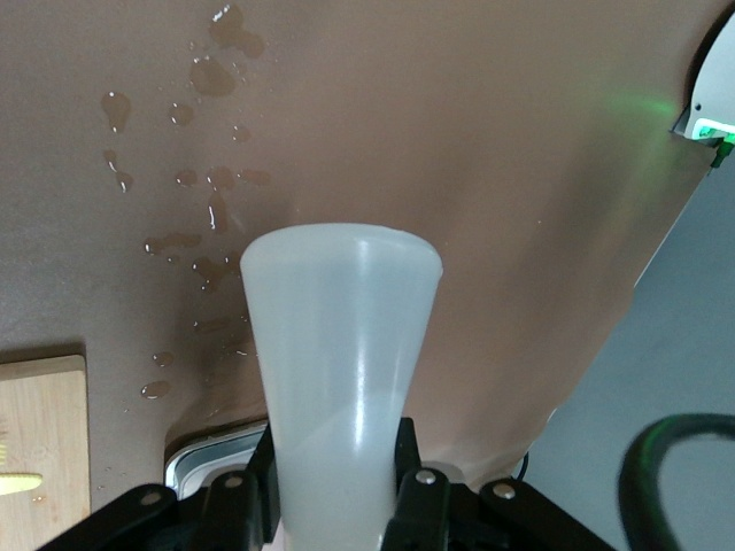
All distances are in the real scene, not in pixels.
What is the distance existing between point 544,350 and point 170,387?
0.564m

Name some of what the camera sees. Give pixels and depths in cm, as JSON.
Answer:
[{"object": "sauce bottle", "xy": [345, 367], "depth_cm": 14.2}]

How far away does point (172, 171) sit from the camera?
10.29 inches

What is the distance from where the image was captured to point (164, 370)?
1.100 feet

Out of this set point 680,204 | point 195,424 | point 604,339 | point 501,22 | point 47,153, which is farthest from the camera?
point 604,339

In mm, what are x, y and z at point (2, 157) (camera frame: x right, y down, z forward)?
(-180, -58, 215)

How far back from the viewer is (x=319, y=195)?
0.325 metres

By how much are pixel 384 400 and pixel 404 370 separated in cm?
1.3

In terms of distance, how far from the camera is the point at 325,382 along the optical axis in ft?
0.463

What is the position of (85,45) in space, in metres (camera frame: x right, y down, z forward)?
(-0.135, -0.110, 0.209)

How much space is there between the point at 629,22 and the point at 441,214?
24.5 cm

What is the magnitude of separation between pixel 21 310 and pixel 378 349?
0.234 meters

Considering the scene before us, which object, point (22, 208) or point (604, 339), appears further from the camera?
point (604, 339)

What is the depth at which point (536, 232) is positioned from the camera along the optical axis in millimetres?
508

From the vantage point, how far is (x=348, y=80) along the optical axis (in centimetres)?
28.9

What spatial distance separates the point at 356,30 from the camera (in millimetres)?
274

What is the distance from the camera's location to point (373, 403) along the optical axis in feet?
0.475

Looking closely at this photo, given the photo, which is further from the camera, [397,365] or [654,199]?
[654,199]
